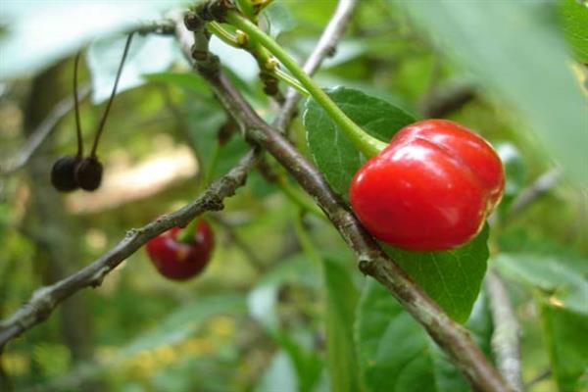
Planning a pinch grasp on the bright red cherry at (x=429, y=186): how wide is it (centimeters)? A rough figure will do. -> 2 cm
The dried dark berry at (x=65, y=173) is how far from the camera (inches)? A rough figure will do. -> 8 in
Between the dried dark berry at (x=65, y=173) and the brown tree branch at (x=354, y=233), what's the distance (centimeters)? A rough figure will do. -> 7 cm
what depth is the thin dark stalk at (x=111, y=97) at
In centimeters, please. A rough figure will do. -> 20 cm
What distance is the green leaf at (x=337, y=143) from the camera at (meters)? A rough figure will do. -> 0.17 m
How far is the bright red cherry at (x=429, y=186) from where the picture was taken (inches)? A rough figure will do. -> 6 in
